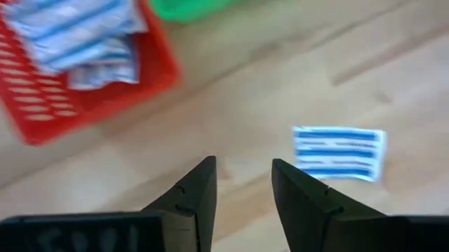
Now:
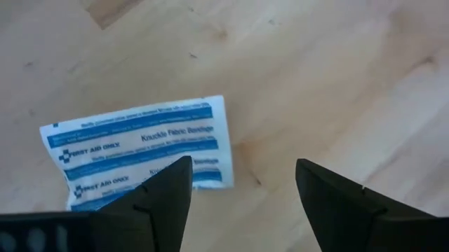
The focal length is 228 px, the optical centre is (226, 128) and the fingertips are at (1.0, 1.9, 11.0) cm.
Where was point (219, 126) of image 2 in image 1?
[380, 147]
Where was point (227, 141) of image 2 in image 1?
[381, 156]
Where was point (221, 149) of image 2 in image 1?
[376, 159]
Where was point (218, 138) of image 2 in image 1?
[378, 153]
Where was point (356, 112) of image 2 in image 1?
out of view
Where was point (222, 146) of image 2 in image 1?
[377, 158]
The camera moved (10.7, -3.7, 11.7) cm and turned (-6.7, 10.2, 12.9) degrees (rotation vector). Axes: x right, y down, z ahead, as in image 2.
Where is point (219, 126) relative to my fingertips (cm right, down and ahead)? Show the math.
In image 1: (380, 147)
Lens distortion: small
With the camera's turn undone = (380, 147) rotated by (6.7, -10.2, -12.9) degrees = (325, 92)
Disparity in x = 325 − 219 = 106 px
Pixels from centre = 325 − 226 = 99 px
Depth = (focal length × move right − pixels from centre × move ahead) / disparity = (228 × 10.7 − 99 × 11.7) / 106 = (2439.6 − 1158.3) / 106 = 1281.3 / 106 = 12.1 cm
Right of the camera = (x − centre x) × depth / focal length = (219 − 226) × 12.1 / 228 = -0.4 cm
Down from the camera = (y − centre y) × depth / focal length = (126 − 128) × 12.1 / 228 = -0.1 cm
Offset = (right, down, depth) − fingertips = (-0.4, -0.1, 12.1) − (1.0, 1.9, 11.0) = (-1.4, -2.0, 1.1) cm
Is that point where the fingertips would close? no
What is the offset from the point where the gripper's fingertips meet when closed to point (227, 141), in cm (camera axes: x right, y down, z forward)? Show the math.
In image 1: (381, 156)
Lens distortion: small
With the camera's turn undone = (381, 156) rotated by (6.7, -10.2, -12.9) degrees = (327, 100)
Disparity in x = 327 − 227 = 100 px
Pixels from centre = 327 − 226 = 101 px
Depth = (focal length × move right − pixels from centre × move ahead) / disparity = (228 × 10.7 − 101 × 11.7) / 100 = (2439.6 − 1181.7) / 100 = 1257.9 / 100 = 12.6 cm
Right of the camera = (x − centre x) × depth / focal length = (227 − 226) × 12.6 / 228 = 0.1 cm
Down from the camera = (y − centre y) × depth / focal length = (141 − 128) × 12.6 / 228 = 0.7 cm
Offset = (right, down, depth) − fingertips = (0.1, 0.7, 12.6) − (1.0, 1.9, 11.0) = (-0.9, -1.2, 1.6) cm
Is that point where the fingertips would close? no
